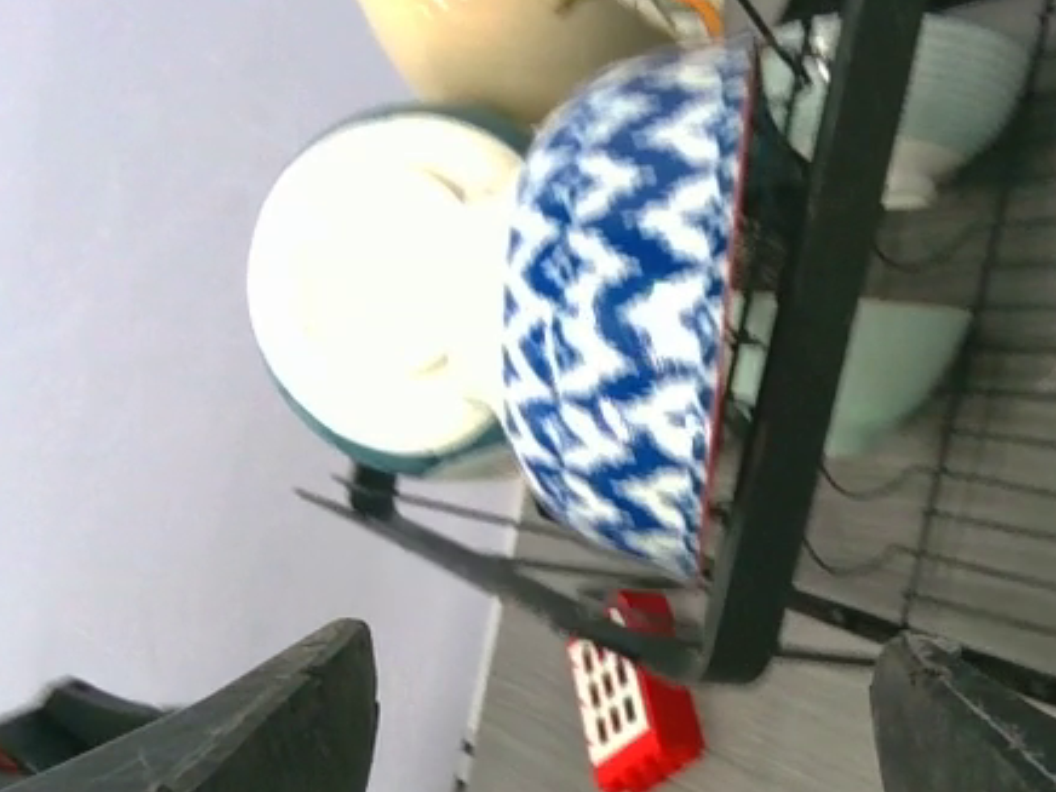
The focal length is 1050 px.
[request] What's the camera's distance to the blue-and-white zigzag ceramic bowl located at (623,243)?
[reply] Depth: 17.7 centimeters.
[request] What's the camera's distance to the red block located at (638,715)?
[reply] Depth: 56.7 centimeters.
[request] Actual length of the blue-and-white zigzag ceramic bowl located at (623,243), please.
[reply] 9.2 centimeters end to end.
